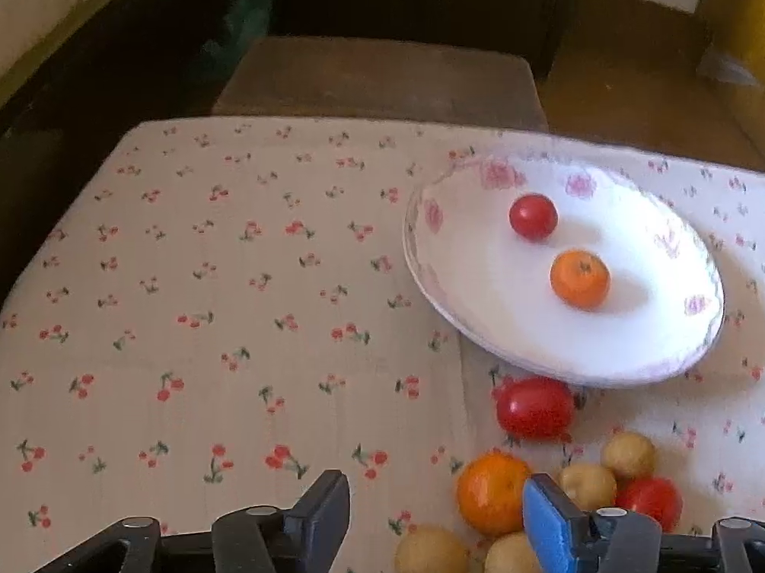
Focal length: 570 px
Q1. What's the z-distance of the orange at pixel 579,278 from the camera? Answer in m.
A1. Around 0.30 meters.

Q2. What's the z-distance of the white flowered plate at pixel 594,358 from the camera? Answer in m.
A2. Around 0.29 meters.

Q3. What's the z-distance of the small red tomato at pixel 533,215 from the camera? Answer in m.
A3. Around 0.32 meters.

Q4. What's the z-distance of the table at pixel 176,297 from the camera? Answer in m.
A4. Around 0.28 meters.

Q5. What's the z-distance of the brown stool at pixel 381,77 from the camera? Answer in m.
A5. Around 0.46 meters.

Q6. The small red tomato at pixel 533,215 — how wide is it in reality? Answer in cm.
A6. 3 centimeters

